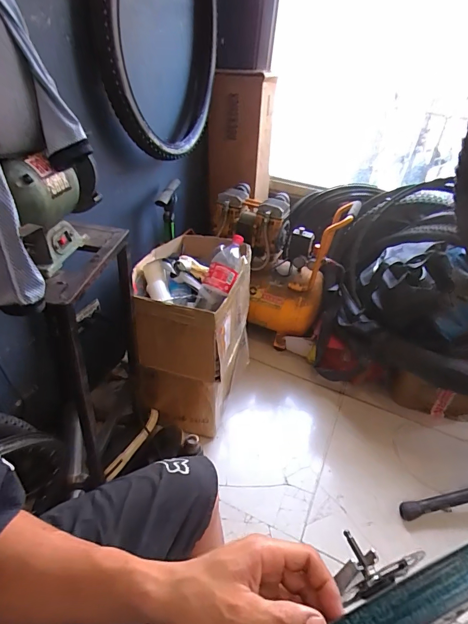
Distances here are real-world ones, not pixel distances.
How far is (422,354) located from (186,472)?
98.6 centimetres

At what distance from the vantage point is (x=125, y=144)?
1.056 meters

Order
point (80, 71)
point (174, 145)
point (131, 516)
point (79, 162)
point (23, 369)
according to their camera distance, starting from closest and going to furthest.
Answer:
point (131, 516) → point (79, 162) → point (80, 71) → point (23, 369) → point (174, 145)

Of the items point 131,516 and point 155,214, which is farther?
point 155,214

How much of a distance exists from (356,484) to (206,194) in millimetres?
1080

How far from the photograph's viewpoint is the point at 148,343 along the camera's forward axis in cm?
108.3

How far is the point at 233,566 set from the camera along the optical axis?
29.4 centimetres

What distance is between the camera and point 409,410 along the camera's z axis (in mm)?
1407

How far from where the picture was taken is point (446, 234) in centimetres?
128.9

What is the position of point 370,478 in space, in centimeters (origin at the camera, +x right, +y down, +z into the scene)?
(43.0, 52.5, 119.2)

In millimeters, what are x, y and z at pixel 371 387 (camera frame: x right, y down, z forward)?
(524, 286, 1440)

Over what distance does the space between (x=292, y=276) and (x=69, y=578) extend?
1262mm

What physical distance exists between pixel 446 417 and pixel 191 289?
1061 millimetres

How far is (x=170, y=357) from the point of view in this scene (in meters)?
1.094

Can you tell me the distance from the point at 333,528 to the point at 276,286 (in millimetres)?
818

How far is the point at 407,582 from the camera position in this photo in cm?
28.0

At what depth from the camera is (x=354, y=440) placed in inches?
50.96

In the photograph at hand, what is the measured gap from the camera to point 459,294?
126.9cm

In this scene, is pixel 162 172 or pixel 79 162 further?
pixel 162 172

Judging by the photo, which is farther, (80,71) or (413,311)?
(413,311)

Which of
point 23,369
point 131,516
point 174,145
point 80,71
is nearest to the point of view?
point 131,516

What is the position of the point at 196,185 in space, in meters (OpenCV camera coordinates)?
(-0.130, -0.440, 1.319)

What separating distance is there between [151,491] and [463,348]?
1092 mm
